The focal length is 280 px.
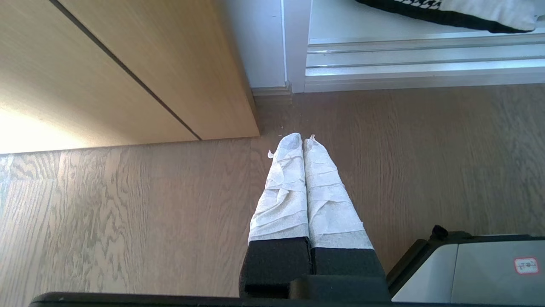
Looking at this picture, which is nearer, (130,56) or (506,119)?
(130,56)

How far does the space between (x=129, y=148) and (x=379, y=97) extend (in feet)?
2.31

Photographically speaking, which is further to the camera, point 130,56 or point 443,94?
point 443,94

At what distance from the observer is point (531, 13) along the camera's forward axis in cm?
58.5

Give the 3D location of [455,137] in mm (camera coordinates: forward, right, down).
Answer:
(740, 493, -54)

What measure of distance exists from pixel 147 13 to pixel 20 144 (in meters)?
0.65

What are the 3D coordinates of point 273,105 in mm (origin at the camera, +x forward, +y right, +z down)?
(782, 5, -145)

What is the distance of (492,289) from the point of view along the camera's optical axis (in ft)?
1.38

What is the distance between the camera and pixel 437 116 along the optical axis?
756 mm

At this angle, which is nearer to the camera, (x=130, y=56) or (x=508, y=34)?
(x=130, y=56)

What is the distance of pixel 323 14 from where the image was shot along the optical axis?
2.467ft

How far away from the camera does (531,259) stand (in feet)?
1.38

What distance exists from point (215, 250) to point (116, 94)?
422mm

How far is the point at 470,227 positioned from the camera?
0.69 m

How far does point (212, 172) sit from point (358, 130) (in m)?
0.41

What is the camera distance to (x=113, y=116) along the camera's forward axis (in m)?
0.56

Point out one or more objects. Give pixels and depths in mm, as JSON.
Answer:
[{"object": "wood floor", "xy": [127, 212], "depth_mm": 720}]

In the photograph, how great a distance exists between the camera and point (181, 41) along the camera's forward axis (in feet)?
1.16
